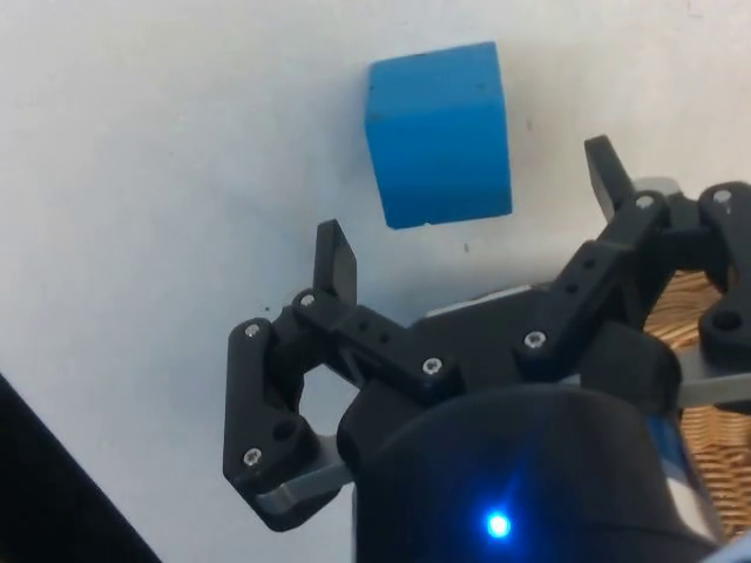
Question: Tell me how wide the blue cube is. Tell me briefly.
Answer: The real width of the blue cube is roughly 0.048 m.

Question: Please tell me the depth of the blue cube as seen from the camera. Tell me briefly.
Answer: The blue cube lies at roughly 0.249 m from the camera.

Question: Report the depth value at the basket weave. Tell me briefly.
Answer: From the viewpoint of this photo, the basket weave is 0.409 m away.

